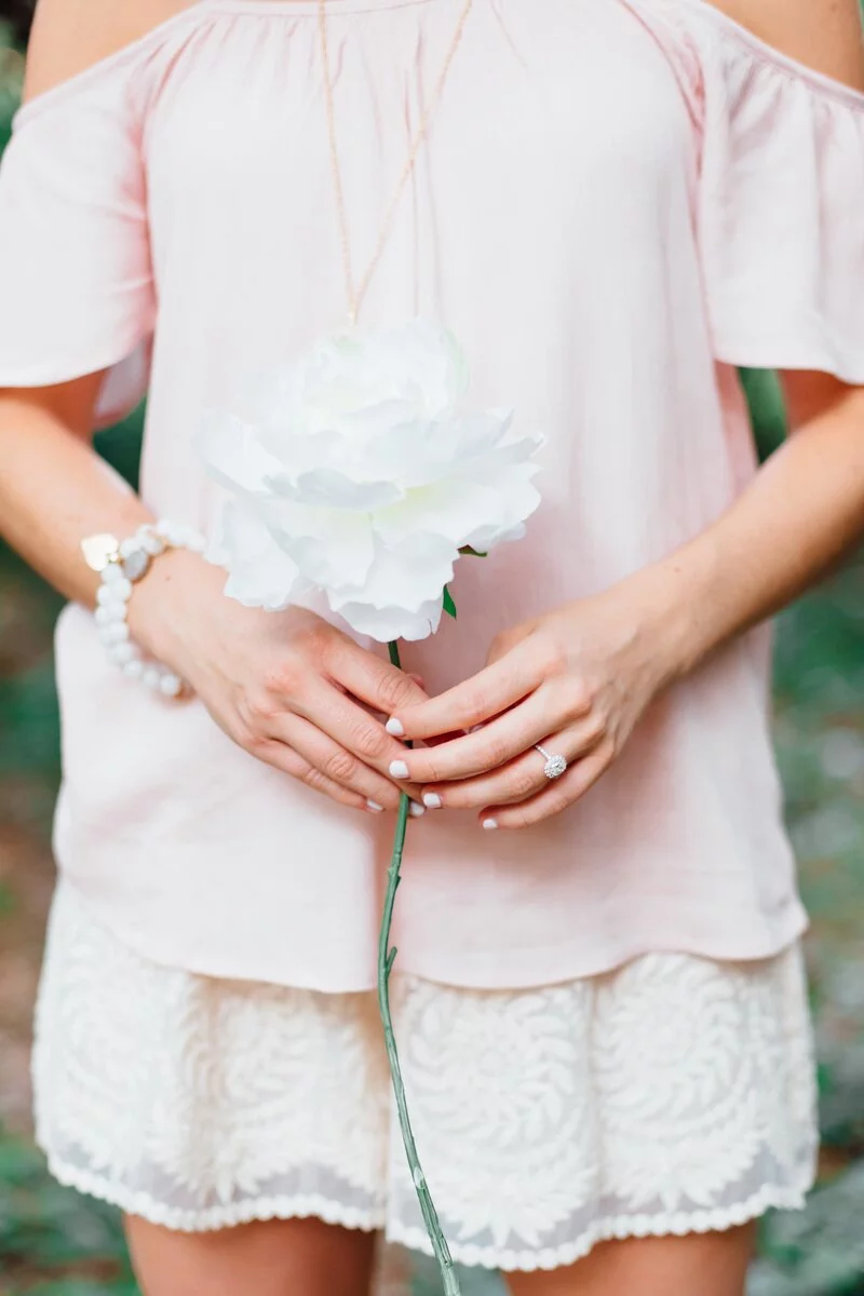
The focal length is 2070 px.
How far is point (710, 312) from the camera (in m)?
1.040
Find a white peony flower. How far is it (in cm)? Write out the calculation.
Location: (365, 481)
Edges: (213, 540), (511, 423)
Apparent size = sqrt((511 - 213)**2 + (540 - 423)**2) = 320 px
Physical size ~ 13.1 cm
Depth = focal length * physical size / apparent size = 2070 * 13.1 / 320 = 84.7 cm
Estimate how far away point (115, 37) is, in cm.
106.7
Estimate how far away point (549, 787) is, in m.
0.964
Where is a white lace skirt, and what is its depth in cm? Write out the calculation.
Location: (481, 1099)
Edges: (40, 1087), (811, 1112)
Apparent size = sqrt((811 - 40)**2 + (1112 - 1087)**2) = 771 px
Physical size ~ 39.1 cm
Depth = focal length * physical size / apparent size = 2070 * 39.1 / 771 = 105.0 cm
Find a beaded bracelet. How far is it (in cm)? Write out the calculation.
Location: (119, 594)
Edges: (131, 678), (140, 526)
Apparent size = sqrt((140 - 131)**2 + (678 - 526)**2) = 152 px
Physical size ~ 7.6 cm
Depth = focal length * physical size / apparent size = 2070 * 7.6 / 152 = 103.5 cm
